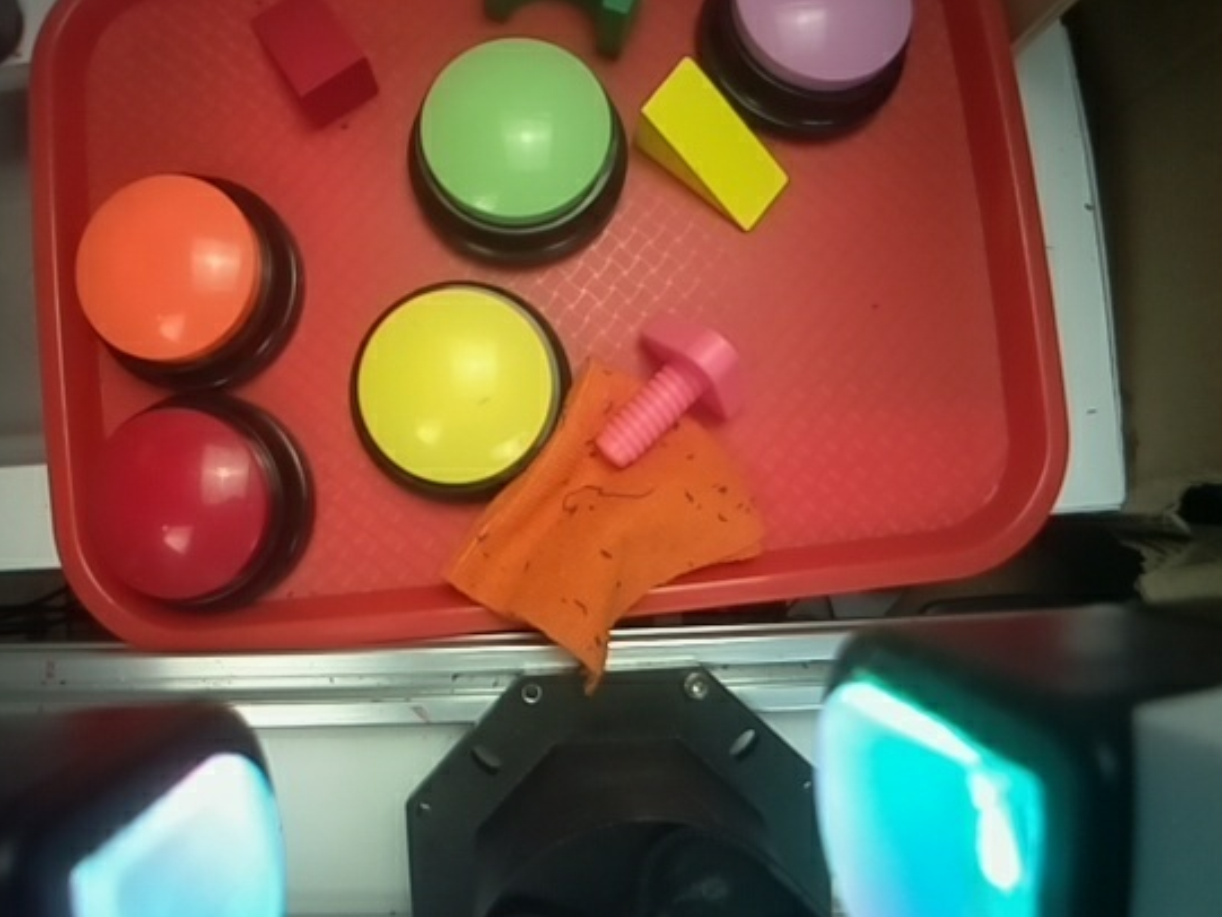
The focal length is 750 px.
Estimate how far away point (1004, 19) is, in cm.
31.1
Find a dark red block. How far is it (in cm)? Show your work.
Position in the image: (301, 32)
Edges: (283, 1), (351, 110)
Size in pixels = √((351 - 283)² + (110 - 1)²) = 128 px
True size ≈ 5.3 cm
Depth = focal length × true size / size in pixels = 750 × 5.3 / 128 = 31.1 cm
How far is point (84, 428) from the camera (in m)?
0.30
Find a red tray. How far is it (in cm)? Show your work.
Position in the image: (897, 439)
Edges: (38, 300), (1039, 241)
Size in pixels = √((1039 - 38)² + (300 - 241)²) = 1003 px
True size ≈ 41.9 cm
Depth = focal length × true size / size in pixels = 750 × 41.9 / 1003 = 31.3 cm
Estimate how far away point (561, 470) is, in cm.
28.9
